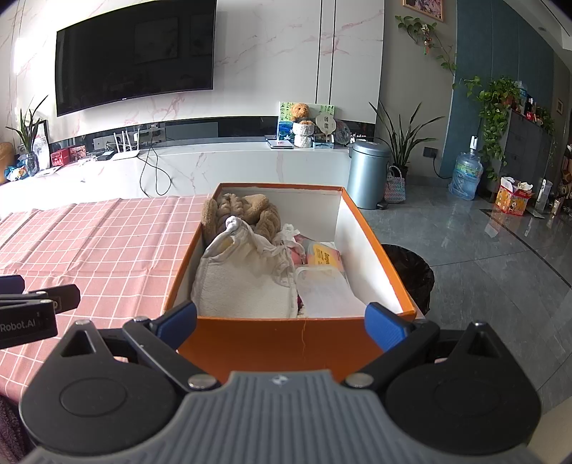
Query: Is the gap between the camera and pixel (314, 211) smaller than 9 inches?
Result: No.
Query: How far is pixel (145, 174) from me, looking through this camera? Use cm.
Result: Looks like 148.7 centimetres.
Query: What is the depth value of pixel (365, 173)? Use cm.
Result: That's 150.8 centimetres.
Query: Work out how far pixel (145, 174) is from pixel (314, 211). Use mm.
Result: Straight line: 1419 millimetres.
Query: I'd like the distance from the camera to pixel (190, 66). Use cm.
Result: Somewhere near 132.0 centimetres.
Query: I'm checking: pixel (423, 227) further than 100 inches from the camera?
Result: No.
